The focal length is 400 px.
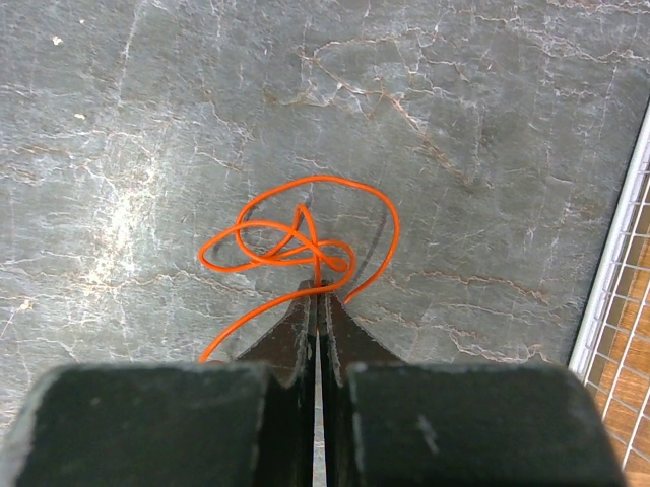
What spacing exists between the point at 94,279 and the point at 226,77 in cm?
9.0

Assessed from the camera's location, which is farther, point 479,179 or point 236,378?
point 479,179

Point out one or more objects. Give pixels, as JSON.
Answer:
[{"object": "looped orange cable", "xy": [296, 238]}]

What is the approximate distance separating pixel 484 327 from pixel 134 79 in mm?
169

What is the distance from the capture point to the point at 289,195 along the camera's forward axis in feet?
0.501

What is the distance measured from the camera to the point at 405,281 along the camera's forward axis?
0.535 feet

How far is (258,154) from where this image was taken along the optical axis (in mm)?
149

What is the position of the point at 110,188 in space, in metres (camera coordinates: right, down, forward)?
(-0.078, -0.021, 0.145)

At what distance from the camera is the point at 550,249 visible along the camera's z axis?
0.554 ft

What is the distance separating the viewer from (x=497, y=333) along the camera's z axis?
0.171m

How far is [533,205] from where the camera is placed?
16.5 centimetres

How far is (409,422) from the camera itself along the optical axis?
1.21 inches

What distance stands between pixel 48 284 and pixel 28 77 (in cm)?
7.4

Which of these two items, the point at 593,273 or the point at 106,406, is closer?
the point at 106,406

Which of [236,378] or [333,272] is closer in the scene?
[236,378]

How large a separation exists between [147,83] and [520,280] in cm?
16.7

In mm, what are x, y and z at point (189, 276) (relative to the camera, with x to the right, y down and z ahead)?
(-51, 12, 153)

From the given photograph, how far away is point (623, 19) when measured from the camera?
15.9 cm
